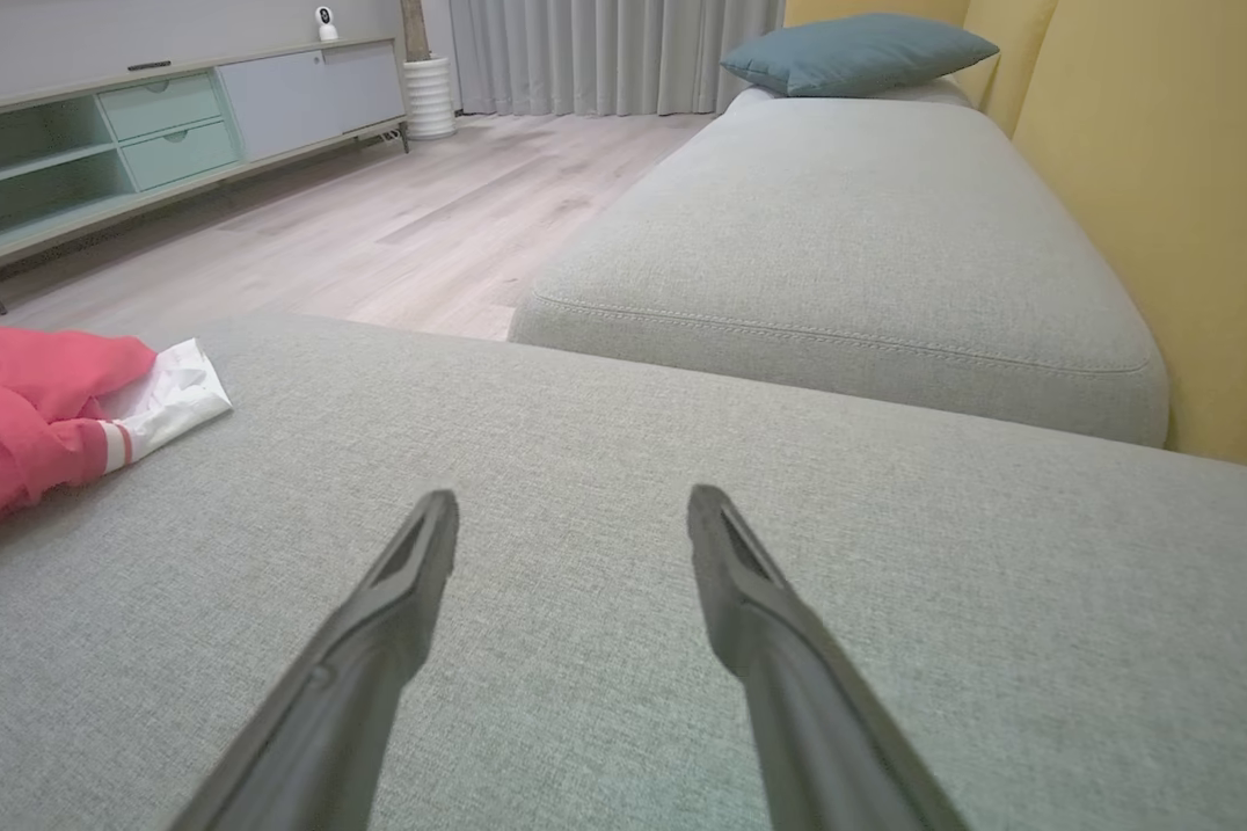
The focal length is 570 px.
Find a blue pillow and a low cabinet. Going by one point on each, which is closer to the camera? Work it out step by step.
Blue pillow: pixel (853, 51), depth ≈ 122.4 cm
Low cabinet: pixel (111, 137), depth ≈ 168.9 cm
Depths: 122.4 < 168.9
Answer: blue pillow
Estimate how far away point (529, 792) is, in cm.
15.8
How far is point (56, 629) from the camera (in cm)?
21.9
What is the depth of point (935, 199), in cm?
59.5
